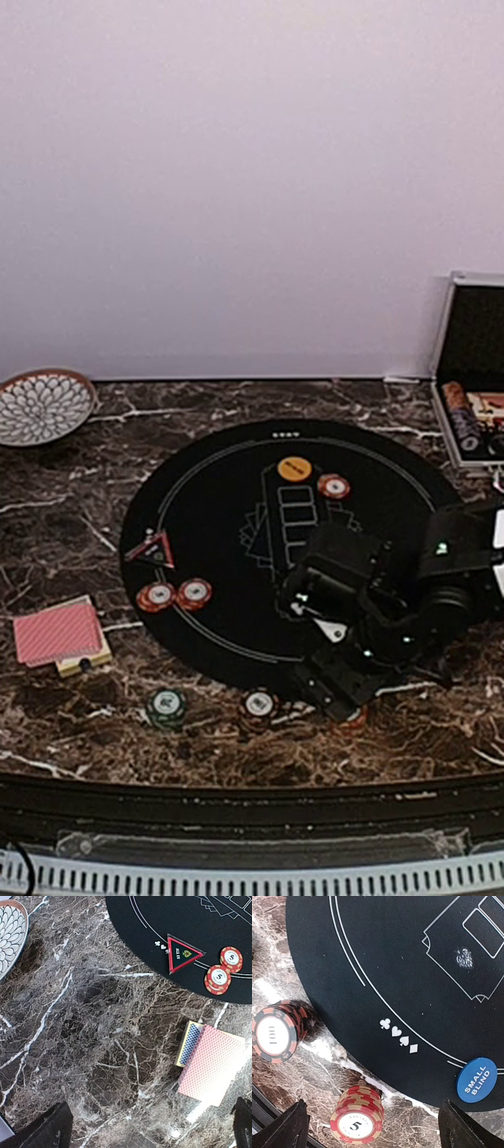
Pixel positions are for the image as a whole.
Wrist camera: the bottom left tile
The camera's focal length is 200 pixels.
Left or right of the gripper: the red triangle marker located at (182, 954)?
Right, I think.
Compute the depth of the red triangle marker located at (182, 954) in camera coordinates. In mm, please. A rough figure will do.
It's 307 mm away.
I'm the arm. In my wrist camera, how far is the red triangle marker located at (182, 954) above or below where I'm pointing (mm)? A rough figure will do.
Just 41 mm up.
